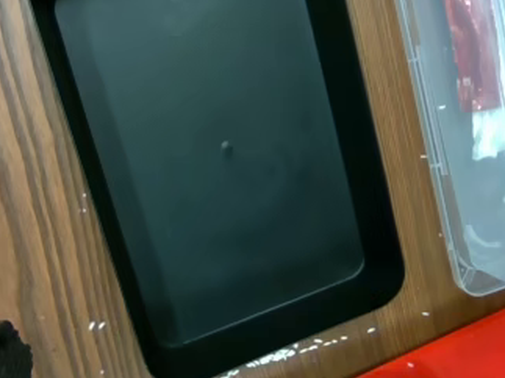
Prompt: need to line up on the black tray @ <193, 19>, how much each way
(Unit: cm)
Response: Left by 5.3 cm, up by 1.3 cm.

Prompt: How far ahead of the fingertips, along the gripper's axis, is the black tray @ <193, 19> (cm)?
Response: 28.1 cm.

